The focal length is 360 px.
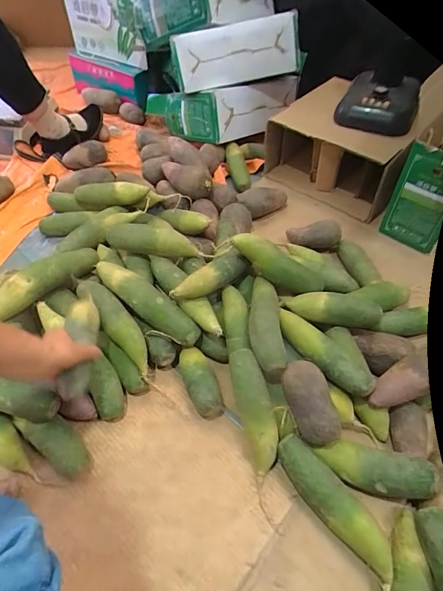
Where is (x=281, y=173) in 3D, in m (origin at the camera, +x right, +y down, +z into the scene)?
(0.185, -0.379, 1.120)

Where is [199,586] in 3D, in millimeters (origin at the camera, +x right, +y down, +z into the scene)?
(-31, 402, 500)

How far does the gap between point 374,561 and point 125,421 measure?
42.8 centimetres

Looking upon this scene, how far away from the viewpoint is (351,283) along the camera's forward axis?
2.395 feet

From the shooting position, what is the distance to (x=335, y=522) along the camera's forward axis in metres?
0.514

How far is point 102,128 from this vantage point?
1.245 meters

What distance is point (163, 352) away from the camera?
0.667m

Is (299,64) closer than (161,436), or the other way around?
(161,436)

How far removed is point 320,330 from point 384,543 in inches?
12.93

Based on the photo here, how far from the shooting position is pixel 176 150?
1033 millimetres

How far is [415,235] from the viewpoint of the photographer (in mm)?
899

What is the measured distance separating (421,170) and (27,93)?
1.070 meters

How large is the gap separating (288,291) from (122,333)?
0.318 m

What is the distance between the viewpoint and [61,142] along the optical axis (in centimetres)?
117.0

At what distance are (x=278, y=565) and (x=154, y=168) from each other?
956mm

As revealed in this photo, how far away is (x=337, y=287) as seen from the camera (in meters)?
0.725

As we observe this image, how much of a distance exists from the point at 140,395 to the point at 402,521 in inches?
18.08

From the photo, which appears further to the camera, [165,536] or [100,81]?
[100,81]

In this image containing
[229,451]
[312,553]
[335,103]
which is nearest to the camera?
[312,553]

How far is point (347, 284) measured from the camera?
0.727 meters

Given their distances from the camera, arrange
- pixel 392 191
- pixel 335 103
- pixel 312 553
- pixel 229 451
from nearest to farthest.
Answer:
1. pixel 312 553
2. pixel 229 451
3. pixel 392 191
4. pixel 335 103

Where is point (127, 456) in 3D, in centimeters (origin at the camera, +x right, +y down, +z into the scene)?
(-15.7, 26.8, 60.2)

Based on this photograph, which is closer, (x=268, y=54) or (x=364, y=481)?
(x=364, y=481)
